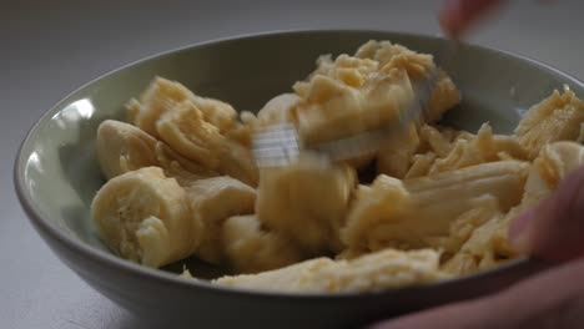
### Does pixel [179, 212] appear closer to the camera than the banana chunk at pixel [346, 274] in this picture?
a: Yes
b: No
b

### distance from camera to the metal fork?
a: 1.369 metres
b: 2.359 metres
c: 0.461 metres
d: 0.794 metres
c

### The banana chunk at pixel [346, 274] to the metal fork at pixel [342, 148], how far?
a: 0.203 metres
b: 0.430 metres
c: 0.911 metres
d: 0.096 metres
d

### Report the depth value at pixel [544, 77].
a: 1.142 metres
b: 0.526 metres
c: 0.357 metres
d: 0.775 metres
b

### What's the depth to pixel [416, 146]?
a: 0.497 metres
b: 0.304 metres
a

